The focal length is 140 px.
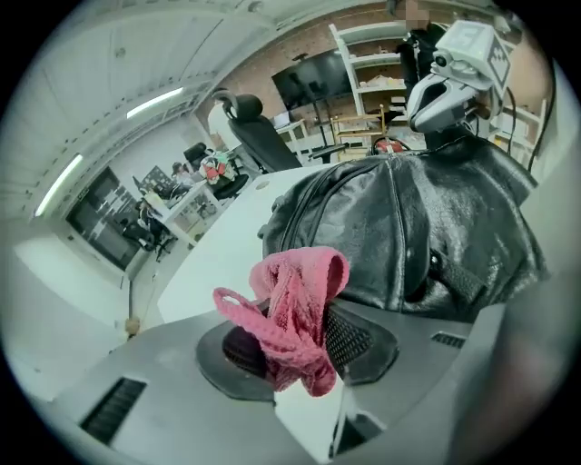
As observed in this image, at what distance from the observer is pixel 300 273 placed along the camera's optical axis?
8.8cm

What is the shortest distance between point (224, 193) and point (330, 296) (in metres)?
1.897

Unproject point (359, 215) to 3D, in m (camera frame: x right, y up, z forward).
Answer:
(0.089, 0.022, 0.179)

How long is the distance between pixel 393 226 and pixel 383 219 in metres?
0.019

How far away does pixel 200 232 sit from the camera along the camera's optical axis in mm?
2110

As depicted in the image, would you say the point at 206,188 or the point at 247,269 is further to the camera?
the point at 206,188

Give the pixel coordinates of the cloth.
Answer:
[295, 318]

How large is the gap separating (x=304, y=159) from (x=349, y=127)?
1086mm

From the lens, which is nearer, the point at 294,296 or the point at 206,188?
the point at 294,296

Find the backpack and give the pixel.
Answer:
(427, 227)

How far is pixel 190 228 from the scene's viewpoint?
1973 mm

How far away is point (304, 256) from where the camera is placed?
0.094m

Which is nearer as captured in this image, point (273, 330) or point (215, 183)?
point (273, 330)

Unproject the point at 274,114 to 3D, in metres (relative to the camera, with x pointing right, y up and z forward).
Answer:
(-0.438, 2.612, 2.512)

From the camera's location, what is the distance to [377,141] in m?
1.188

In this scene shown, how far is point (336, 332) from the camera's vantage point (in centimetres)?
7.3

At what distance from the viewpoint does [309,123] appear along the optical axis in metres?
2.367

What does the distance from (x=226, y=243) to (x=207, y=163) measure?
1.683 meters

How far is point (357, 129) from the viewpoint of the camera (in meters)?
2.022
